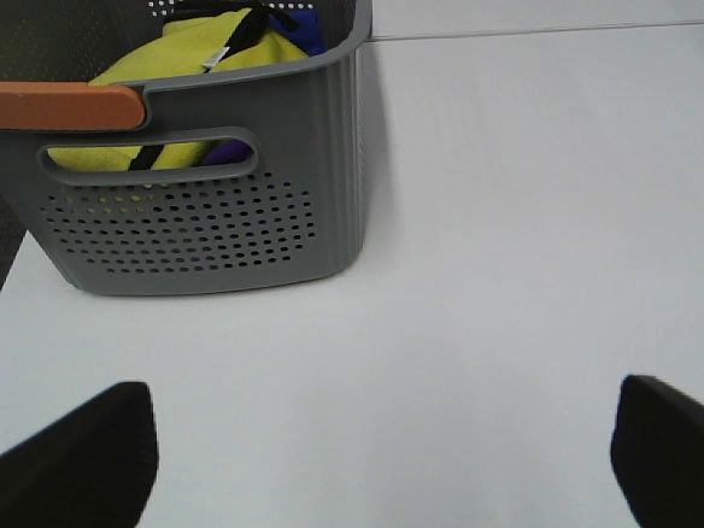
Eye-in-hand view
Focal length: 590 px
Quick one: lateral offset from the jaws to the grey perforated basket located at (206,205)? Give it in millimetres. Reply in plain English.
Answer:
In the left-right direction, the grey perforated basket located at (206,205) is displaced from the claw by 102mm to the left.
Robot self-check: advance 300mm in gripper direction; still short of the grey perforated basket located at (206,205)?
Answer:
No
